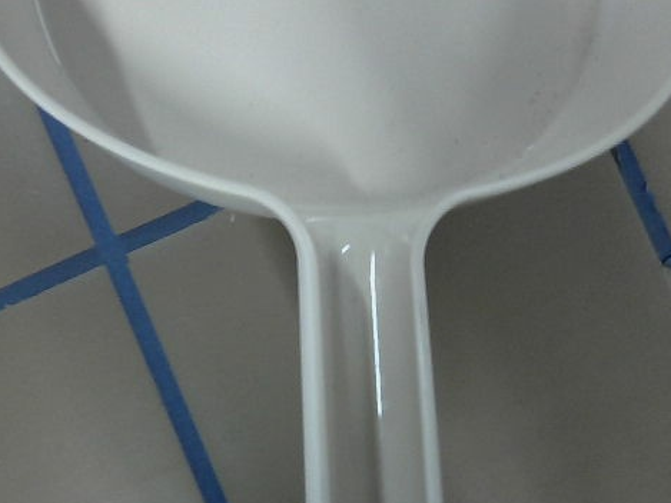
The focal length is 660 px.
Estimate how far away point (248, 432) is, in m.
0.315
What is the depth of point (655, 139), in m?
0.320
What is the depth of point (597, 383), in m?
0.316
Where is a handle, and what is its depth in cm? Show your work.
Position in the image: (375, 497)
Endpoints: (305, 443), (435, 436)
Span in pixels = √((435 − 305)² + (443 − 436)²) = 130 px
Actual span ≈ 2.9 cm
Distance from the camera = focal length × actual span ÷ span in pixels = 660 × 2.9 ÷ 130 = 14.7 cm
